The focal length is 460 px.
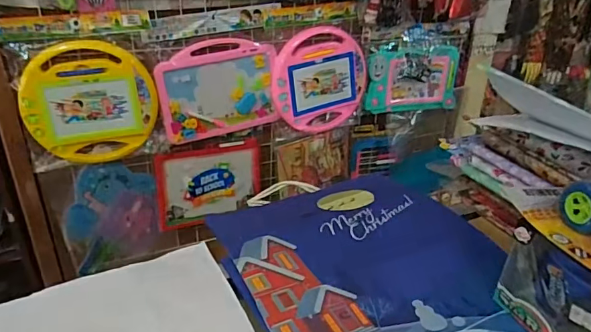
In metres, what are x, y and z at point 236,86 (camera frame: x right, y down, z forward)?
(-0.145, -0.199, 1.147)

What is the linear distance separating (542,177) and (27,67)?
0.98 meters

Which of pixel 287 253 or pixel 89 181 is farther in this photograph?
pixel 89 181

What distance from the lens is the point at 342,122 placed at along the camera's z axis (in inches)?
51.95

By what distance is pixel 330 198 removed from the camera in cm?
59.5

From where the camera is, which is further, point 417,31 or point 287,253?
point 417,31

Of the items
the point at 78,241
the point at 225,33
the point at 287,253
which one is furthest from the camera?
the point at 78,241

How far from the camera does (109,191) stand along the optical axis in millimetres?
1168

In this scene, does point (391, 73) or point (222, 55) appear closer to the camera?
point (222, 55)

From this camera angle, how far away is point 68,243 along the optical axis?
1193mm

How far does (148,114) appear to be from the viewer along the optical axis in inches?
42.53

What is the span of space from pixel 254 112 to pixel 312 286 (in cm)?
83.0

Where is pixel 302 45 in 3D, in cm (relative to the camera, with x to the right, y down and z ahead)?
(1.8, -30.2, 116.2)

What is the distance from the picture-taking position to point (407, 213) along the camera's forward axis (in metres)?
0.53

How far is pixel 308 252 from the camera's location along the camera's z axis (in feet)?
1.52

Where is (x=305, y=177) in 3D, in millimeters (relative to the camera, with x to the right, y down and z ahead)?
(28, 34, 1349)

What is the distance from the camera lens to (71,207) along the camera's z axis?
115.2cm

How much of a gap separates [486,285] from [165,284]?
29.8 cm

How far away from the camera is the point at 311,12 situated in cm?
113.9

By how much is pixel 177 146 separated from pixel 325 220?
0.72m

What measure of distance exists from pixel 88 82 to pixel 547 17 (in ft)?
5.14

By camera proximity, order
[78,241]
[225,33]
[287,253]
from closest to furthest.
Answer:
[287,253], [225,33], [78,241]

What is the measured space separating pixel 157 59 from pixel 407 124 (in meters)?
0.76
